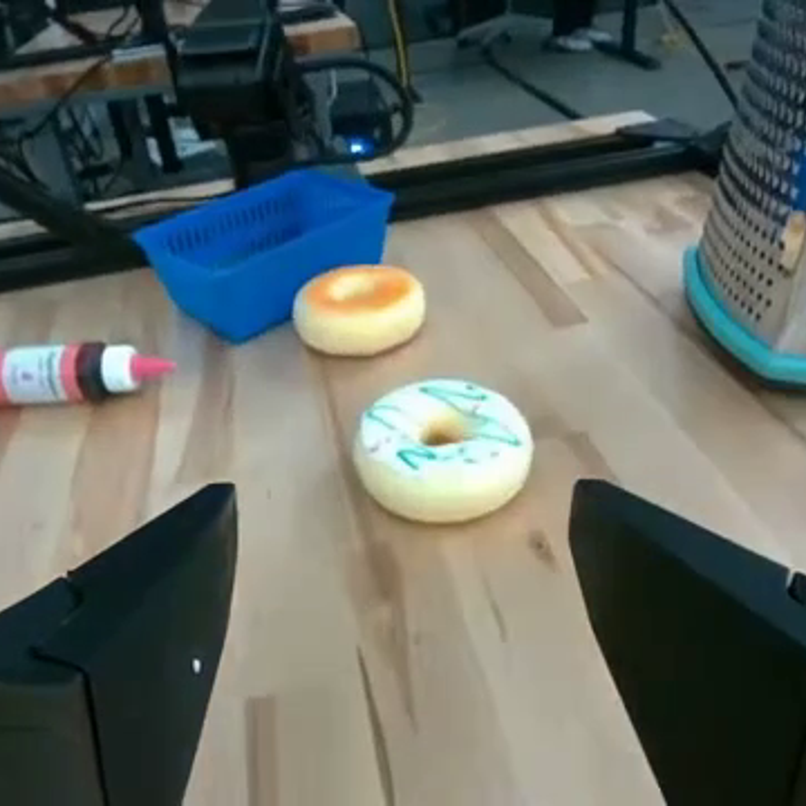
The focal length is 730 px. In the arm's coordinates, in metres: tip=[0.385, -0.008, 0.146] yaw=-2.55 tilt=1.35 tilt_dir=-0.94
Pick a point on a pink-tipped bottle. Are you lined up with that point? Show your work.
Pink-tipped bottle: pixel (54, 372)
Spot straight below the gripper: below the picture
Gap right in the picture ≈ -0.204 m
Gap up in the picture ≈ 0.281 m
Picture right, in the arm's axes = (cos(yaw), sin(yaw)) = (cos(-2.55), sin(-2.55)) = (-0.830, -0.558)
Picture up, in the arm's axes = (-sin(yaw), cos(yaw)) = (0.558, -0.830)
Move = gap right × picture right + gap up × picture up = -0.204 × (-0.830, -0.558) + 0.281 × (0.558, -0.830) = (0.326, -0.119) m
Goal = tip + move = (0.385, -0.008) + (0.326, -0.119) = (0.711, -0.127) m
Length of the move = √(0.326² + (-0.119)²) = 0.347 m
Lined up (within 0.02 m)? 0.347 ≥ 0.02, so no
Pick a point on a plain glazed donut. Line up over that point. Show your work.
Plain glazed donut: pixel (359, 314)
Spot straight below the gripper: below the picture
Gap right in the picture ≈ -0.026 m
Gap up in the picture ≈ 0.308 m
Picture right, in the arm's axes = (cos(yaw), sin(yaw)) = (cos(-2.55), sin(-2.55)) = (-0.830, -0.558)
Picture up, in the arm's axes = (-sin(yaw), cos(yaw)) = (0.558, -0.830)
Move = gap right × picture right + gap up × picture up = -0.026 × (-0.830, -0.558) + 0.308 × (0.558, -0.830) = (0.193, -0.241) m
Goal = tip + move = (0.385, -0.008) + (0.193, -0.241) = (0.578, -0.249) m
Length of the move = √(0.193² + (-0.241)²) = 0.309 m
Lined up before the move (within 0.02 m)? 0.309 ≥ 0.02, so no
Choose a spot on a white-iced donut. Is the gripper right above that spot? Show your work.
White-iced donut: pixel (442, 451)
Spot straight below the gripper: below the picture
Gap right in the picture ≈ 0.008 m
Gap up in the picture ≈ 0.174 m
Picture right, in the arm's axes = (cos(yaw), sin(yaw)) = (cos(-2.55), sin(-2.55)) = (-0.830, -0.558)
Picture up, in the arm's axes = (-sin(yaw), cos(yaw)) = (0.558, -0.830)
Move = gap right × picture right + gap up × picture up = 0.008 × (-0.830, -0.558) + 0.174 × (0.558, -0.830) = (0.090, -0.149) m
Goal = tip + move = (0.385, -0.008) + (0.090, -0.149) = (0.475, -0.157) m
Length of the move = √(0.090² + (-0.149)²) = 0.174 m
Lined up (within 0.02 m)? 0.174 ≥ 0.02, so no
